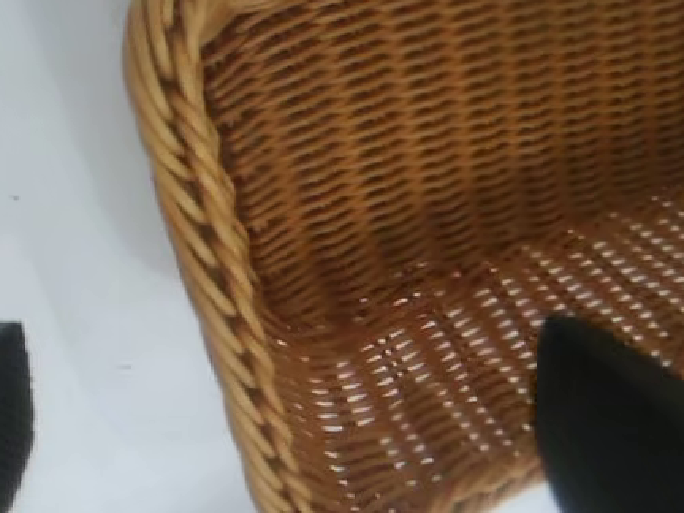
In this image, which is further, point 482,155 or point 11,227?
point 482,155

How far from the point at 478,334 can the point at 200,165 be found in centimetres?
16.2

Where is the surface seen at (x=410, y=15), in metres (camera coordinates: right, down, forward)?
(0.024, -0.083, 0.278)

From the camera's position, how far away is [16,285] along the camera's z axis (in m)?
0.271

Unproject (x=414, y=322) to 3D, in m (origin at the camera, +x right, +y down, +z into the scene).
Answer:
(0.027, 0.025, 0.317)

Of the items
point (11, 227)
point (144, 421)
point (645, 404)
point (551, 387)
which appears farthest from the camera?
point (144, 421)

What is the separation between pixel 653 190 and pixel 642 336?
0.276ft

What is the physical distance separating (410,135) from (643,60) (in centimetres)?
10.4

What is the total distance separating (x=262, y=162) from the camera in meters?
0.276

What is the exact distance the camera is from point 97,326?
28.9 centimetres

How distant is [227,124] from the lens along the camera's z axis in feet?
0.875

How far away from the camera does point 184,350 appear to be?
0.308 m

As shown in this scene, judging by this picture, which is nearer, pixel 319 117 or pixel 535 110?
pixel 319 117

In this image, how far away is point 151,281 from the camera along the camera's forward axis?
29.1cm

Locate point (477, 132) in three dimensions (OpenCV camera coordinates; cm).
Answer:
(5.1, -4.7, 31.1)

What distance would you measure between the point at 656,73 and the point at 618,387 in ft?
0.867

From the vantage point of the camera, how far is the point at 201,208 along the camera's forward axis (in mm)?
185

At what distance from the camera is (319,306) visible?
1.016 ft

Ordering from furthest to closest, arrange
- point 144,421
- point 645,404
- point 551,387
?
1. point 144,421
2. point 551,387
3. point 645,404

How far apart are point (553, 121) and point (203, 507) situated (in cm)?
20.9

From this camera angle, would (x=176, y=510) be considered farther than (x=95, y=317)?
Yes

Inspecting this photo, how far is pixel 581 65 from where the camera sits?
319 mm

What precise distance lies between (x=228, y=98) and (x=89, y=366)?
11.1cm
